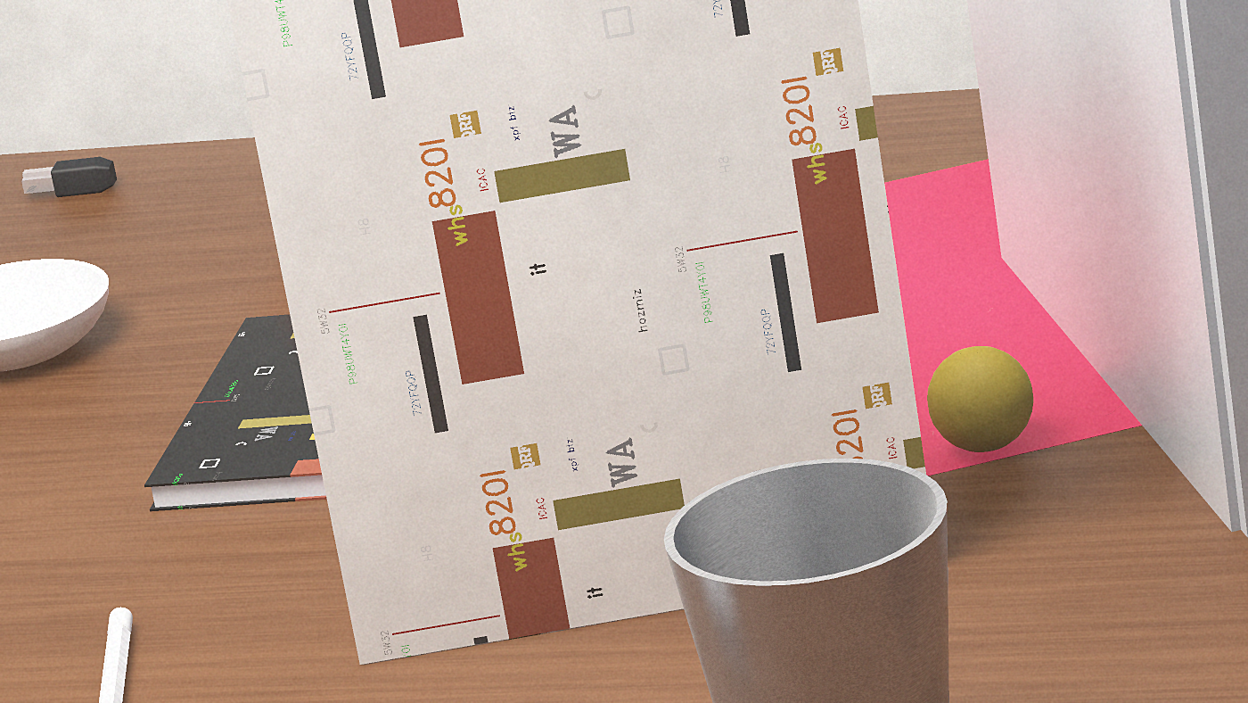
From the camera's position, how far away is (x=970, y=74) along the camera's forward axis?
93.65 inches

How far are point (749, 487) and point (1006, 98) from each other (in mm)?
402

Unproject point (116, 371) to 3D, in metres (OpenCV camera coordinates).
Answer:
(-0.214, 0.008, 1.953)

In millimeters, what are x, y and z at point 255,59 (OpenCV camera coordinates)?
(-125, -99, 1569)

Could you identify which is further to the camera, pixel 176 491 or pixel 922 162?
pixel 922 162

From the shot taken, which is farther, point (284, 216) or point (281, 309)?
point (281, 309)

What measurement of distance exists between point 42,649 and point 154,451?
171 millimetres

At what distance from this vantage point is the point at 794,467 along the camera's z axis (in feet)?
4.869

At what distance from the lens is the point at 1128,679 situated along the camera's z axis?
1558 millimetres

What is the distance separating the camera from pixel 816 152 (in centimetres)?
159.6

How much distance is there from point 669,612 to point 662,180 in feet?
0.541

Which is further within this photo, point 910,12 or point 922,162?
point 910,12

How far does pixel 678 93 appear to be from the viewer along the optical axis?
1584 mm

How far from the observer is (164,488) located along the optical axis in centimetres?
180.9

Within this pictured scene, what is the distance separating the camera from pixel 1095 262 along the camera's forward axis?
1.758 metres

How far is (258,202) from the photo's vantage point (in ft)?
6.936

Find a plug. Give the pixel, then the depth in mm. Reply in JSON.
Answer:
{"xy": [71, 177], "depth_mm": 2156}

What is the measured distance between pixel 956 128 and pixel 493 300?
0.500 meters
